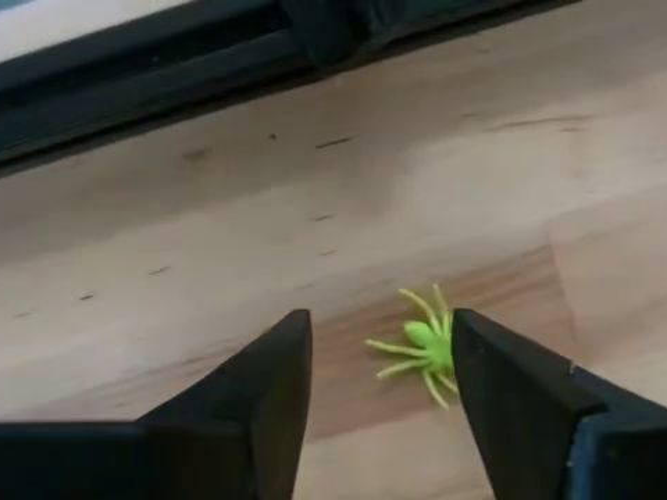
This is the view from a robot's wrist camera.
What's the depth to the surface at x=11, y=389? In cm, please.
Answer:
13.5 cm
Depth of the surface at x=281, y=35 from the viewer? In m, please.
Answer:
0.112 m
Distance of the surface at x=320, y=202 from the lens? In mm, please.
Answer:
125 mm
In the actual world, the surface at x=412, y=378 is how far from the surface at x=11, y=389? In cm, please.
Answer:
11.8 cm
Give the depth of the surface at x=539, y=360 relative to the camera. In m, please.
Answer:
0.076 m
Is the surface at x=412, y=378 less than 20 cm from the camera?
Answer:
Yes
